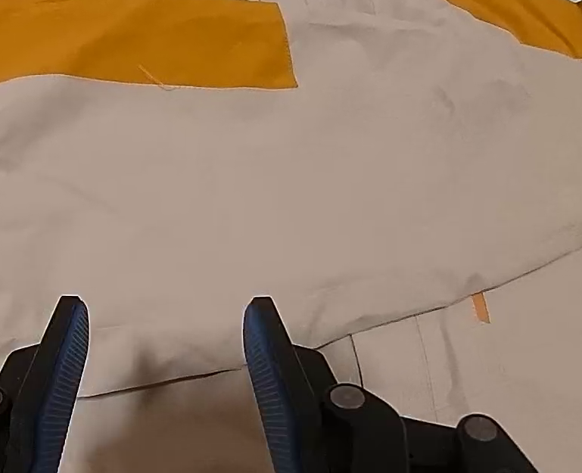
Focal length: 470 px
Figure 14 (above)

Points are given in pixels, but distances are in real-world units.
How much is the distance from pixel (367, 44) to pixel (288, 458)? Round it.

0.27m

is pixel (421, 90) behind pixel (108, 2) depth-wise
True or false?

true

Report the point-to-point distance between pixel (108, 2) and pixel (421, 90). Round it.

0.21m

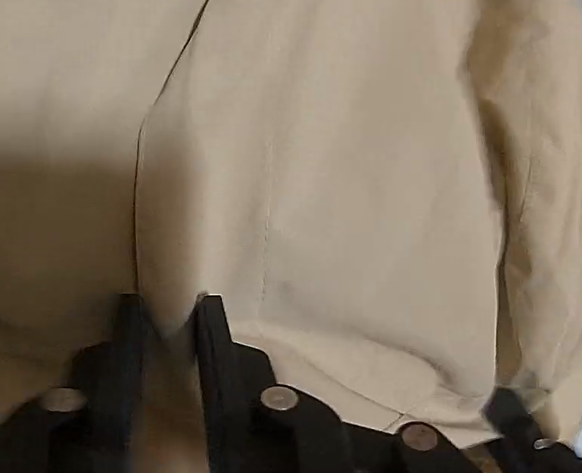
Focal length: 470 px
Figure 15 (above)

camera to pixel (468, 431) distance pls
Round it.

0.21m

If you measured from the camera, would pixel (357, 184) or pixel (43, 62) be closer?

pixel (43, 62)

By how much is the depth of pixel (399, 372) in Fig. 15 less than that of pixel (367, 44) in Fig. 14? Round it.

0.10m

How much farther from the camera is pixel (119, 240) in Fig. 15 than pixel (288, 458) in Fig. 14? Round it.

0.05m

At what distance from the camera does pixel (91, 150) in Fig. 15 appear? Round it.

0.12m

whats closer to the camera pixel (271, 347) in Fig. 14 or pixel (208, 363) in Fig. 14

pixel (271, 347) in Fig. 14

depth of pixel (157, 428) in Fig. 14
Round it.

0.19m

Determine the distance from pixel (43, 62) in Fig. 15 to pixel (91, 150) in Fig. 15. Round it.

0.03m

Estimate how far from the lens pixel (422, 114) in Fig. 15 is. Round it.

0.18m

